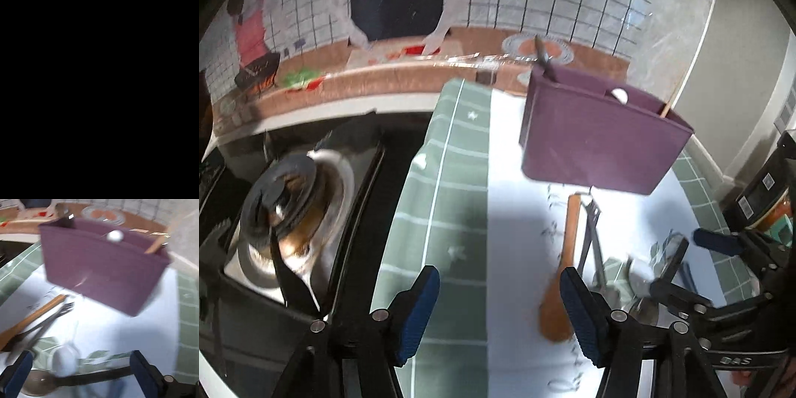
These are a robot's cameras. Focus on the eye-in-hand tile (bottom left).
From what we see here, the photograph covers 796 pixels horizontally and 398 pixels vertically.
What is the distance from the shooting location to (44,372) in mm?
129

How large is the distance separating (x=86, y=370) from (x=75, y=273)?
137 mm

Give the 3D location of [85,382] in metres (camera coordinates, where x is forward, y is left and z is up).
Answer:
(0.133, 0.014, -0.099)

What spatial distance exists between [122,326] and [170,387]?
0.458ft

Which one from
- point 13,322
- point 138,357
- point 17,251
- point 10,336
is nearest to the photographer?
point 138,357

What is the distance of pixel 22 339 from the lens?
0.153 m

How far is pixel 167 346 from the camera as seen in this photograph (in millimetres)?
181

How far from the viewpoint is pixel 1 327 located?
0.157 m

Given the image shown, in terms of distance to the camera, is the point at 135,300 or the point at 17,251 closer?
the point at 135,300

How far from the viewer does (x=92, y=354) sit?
0.159 metres

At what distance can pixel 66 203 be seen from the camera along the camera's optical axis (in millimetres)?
303

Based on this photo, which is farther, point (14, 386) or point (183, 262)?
point (183, 262)

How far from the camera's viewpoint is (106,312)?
20.7 cm

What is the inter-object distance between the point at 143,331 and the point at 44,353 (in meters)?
0.149

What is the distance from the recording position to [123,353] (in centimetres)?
16.7

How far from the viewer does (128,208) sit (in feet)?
0.890

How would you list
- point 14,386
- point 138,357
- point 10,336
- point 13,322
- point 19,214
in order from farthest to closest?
1. point 19,214
2. point 13,322
3. point 10,336
4. point 138,357
5. point 14,386

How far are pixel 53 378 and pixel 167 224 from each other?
38.5 centimetres

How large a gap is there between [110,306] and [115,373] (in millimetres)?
104

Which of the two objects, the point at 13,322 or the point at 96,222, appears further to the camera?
the point at 96,222

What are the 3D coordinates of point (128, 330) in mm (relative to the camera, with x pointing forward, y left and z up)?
(192, -44, -47)

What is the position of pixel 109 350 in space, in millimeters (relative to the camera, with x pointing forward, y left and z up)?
(167, -15, -68)

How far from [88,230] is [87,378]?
0.231 meters
